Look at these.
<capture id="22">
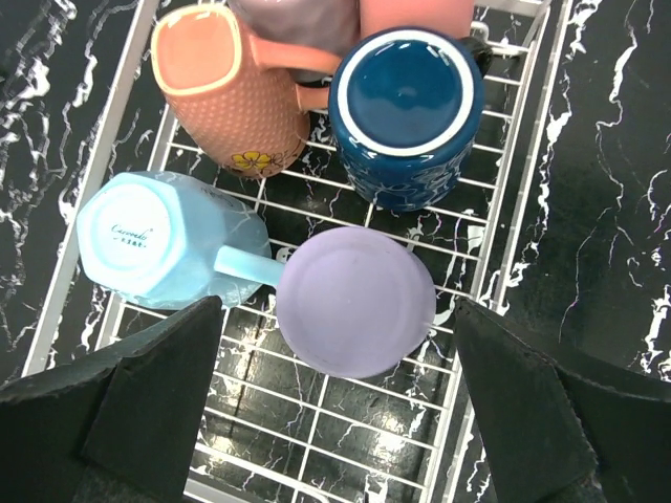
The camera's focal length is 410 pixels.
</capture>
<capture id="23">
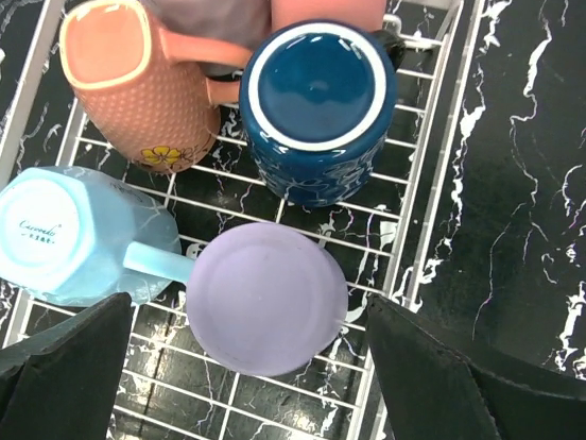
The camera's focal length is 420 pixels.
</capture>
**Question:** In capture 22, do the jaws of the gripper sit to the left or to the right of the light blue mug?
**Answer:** right

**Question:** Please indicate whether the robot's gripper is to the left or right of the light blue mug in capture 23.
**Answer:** right

